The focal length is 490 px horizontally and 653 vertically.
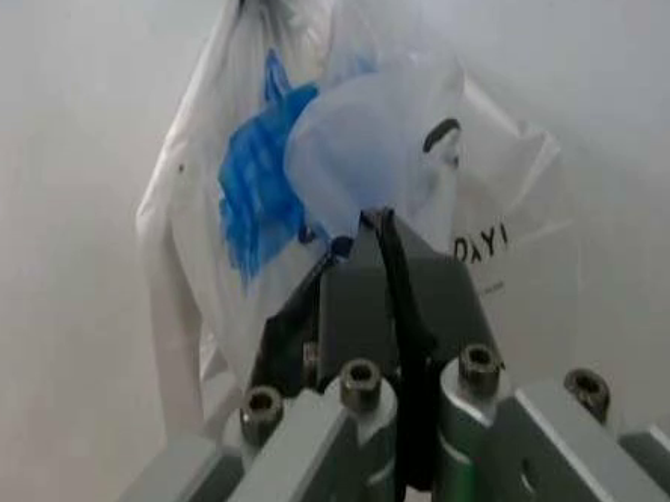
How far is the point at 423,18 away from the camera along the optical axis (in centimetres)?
41.6

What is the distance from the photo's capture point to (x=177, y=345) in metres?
0.440

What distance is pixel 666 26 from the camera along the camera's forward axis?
382 millimetres

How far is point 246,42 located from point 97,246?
0.825ft

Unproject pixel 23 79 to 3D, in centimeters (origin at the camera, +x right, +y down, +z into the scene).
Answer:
(-32.8, -13.6, 50.7)

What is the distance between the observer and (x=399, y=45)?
0.422m

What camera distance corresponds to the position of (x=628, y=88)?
39.7 centimetres

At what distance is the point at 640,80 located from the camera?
0.394m

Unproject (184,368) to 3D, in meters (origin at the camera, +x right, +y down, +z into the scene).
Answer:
(-0.137, 0.080, 0.446)

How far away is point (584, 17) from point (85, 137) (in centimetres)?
47.9

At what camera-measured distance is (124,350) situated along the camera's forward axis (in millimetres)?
558

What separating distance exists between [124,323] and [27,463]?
0.235 metres

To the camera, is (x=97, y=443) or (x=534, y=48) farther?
(x=97, y=443)

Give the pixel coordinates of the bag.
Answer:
(260,166)

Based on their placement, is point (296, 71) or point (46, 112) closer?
point (296, 71)

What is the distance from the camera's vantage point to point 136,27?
0.468m

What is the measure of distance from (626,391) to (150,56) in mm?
510
